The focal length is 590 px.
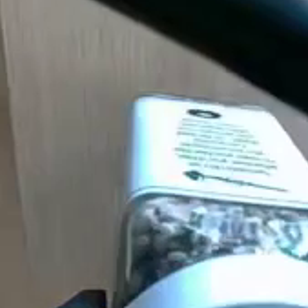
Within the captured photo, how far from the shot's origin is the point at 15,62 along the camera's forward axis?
0.561 feet

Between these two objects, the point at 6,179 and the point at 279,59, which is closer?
the point at 279,59

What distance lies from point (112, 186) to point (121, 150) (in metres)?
0.012

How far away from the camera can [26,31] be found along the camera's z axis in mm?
170

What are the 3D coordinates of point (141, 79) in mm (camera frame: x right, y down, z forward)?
(-3, -22, 176)

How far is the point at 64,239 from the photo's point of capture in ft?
0.602

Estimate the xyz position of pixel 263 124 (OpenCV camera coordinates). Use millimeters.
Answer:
(28, -7, 149)

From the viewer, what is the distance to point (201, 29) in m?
0.051

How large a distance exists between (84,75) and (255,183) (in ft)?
0.263

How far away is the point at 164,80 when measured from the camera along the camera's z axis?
0.177m

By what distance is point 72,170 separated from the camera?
17.9 cm

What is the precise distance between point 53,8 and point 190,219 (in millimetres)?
94

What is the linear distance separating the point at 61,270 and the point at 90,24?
0.248 feet

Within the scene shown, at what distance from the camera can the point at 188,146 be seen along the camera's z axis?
12.7 centimetres

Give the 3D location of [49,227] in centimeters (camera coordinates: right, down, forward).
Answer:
(-3.2, 2.3, 18.2)

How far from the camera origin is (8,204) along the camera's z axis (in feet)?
0.740

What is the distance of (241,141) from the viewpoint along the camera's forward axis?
13.3 centimetres

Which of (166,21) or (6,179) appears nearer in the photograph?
(166,21)

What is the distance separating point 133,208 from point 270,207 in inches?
0.93
